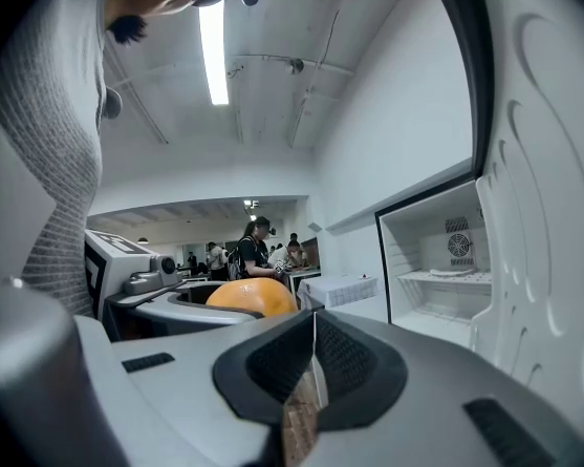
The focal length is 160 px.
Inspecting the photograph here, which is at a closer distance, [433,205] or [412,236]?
[433,205]

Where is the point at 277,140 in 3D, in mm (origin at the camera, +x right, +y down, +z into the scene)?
(-330, -1872, 2936)

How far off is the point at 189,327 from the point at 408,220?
2.275 ft

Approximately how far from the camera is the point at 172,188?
252.7 centimetres

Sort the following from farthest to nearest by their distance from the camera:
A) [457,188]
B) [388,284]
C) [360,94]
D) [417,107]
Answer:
[360,94] > [417,107] > [388,284] > [457,188]

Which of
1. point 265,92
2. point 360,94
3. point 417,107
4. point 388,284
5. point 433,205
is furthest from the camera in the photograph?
point 265,92

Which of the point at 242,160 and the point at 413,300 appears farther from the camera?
the point at 242,160

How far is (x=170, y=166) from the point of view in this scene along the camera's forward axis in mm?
2542

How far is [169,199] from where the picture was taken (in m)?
2.507

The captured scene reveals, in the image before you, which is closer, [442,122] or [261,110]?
[442,122]

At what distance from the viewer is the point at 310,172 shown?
2.939 metres

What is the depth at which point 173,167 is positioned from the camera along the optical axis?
2553 millimetres

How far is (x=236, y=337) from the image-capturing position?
0.067 m

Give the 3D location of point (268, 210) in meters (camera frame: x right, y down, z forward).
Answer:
(-0.675, -0.669, 4.591)

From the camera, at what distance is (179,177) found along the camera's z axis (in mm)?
2562

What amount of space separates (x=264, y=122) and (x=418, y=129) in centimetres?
251.0

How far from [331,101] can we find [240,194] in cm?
211.0

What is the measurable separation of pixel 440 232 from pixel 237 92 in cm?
287.4

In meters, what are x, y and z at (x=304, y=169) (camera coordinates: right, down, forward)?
(0.227, -1.240, 2.933)

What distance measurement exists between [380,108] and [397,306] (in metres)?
1.677

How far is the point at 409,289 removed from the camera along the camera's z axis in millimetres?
521

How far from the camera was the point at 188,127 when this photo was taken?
7.918 ft

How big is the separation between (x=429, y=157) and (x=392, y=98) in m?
0.705
